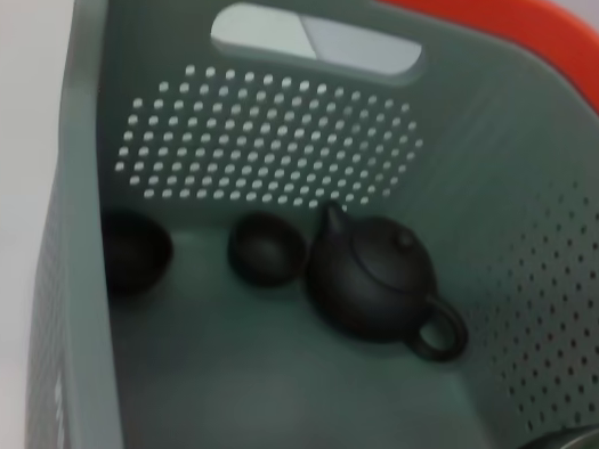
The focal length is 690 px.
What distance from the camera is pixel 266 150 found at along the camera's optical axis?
1.238 feet

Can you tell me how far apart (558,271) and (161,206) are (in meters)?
0.21

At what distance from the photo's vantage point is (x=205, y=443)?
1.075 feet

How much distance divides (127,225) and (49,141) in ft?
0.31

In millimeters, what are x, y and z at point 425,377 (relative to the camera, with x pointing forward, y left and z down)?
(404, -73, 89)

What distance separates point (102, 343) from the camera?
16.4 centimetres

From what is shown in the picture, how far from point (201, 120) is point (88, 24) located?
0.15 meters

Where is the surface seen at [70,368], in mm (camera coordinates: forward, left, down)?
(157, 52, 33)

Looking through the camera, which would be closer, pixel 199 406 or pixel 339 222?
pixel 199 406

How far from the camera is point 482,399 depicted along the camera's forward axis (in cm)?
39.5

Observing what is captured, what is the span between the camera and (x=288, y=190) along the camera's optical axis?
40.5 centimetres

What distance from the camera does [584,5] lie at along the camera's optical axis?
366 mm

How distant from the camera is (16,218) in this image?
0.37 m

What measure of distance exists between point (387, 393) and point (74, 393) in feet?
0.85

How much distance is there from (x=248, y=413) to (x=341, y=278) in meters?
0.09

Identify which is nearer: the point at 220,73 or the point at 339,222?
the point at 220,73

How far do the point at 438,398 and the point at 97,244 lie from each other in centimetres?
27.0

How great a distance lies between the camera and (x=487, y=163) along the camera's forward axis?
387mm

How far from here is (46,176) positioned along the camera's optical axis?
396mm

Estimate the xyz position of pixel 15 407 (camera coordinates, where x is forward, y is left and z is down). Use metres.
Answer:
(0.305, 0.124, 0.080)

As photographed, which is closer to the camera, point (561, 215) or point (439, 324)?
point (561, 215)
